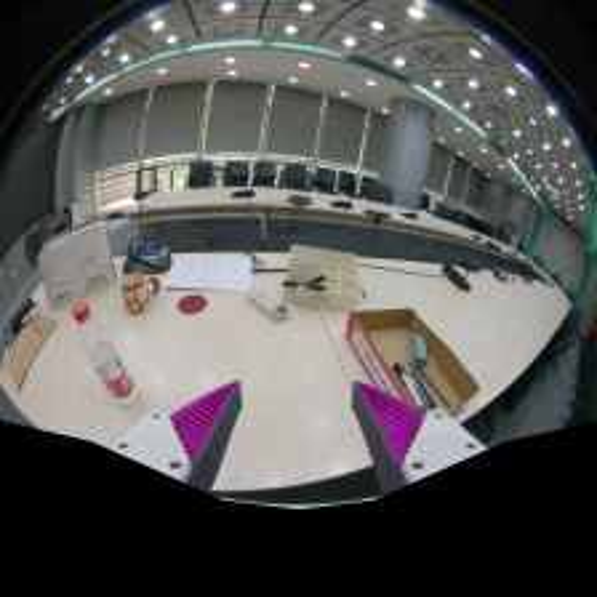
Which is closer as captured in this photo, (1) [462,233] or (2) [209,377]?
(2) [209,377]

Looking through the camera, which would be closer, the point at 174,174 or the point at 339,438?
the point at 339,438

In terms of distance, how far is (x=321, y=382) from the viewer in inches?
18.34

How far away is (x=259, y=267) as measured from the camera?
84.1 centimetres

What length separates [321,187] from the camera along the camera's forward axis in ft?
16.70

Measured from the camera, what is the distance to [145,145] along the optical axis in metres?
3.25

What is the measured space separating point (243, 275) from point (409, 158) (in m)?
4.34

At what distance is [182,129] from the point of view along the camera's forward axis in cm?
344.5

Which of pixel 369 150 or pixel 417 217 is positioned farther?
pixel 369 150

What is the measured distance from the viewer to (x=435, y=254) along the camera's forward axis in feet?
10.61

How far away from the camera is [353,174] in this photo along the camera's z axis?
17.305 ft

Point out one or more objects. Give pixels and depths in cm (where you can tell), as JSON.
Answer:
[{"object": "open cardboard box", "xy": [390, 342], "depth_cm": 59.8}, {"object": "big pale bench", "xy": [267, 374], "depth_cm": 46.5}, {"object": "red lid", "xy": [193, 305], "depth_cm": 61.3}, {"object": "red mug", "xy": [139, 291], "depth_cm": 51.6}, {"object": "red cap", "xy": [81, 313]}]

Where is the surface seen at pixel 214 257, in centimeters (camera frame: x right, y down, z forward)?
(-32.7, -15.3, 84.1)

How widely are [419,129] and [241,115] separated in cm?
371.9

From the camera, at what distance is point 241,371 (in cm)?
46.0

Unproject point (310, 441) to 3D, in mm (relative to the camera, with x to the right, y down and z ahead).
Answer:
(18, 251, 351)

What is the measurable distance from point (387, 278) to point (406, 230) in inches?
61.46

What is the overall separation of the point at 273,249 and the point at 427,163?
12.100ft
